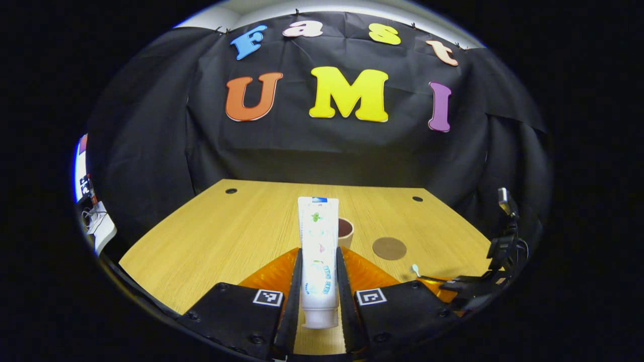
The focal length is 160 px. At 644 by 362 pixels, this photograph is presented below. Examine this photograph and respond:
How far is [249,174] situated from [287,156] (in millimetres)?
206

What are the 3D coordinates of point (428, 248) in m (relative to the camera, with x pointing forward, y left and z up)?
(0.310, -0.275, -0.184)

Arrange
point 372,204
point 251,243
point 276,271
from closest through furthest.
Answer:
point 276,271
point 251,243
point 372,204

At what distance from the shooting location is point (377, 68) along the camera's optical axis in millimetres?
503

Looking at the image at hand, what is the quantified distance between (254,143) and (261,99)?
0.736 ft

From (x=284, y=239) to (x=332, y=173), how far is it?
16.42 inches

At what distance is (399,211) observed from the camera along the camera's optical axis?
1.618ft

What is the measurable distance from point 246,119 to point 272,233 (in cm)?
56.3

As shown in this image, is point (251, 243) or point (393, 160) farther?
point (393, 160)

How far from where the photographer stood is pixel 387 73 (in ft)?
1.672

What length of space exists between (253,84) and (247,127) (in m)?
0.240

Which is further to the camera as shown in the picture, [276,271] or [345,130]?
[345,130]

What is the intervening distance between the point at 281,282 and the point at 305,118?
646 mm

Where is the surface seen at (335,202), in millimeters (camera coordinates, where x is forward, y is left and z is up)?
(147, -14, -19)

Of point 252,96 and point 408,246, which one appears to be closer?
point 408,246

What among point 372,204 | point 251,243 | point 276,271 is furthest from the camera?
point 372,204

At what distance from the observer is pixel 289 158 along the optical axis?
2.193ft

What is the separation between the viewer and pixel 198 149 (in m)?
0.641

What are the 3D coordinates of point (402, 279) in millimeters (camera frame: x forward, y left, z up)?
(235, -163, -213)

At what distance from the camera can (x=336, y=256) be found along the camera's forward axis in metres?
0.126

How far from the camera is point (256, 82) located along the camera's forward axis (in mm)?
541

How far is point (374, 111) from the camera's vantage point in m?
0.588

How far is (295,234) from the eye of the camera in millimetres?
373
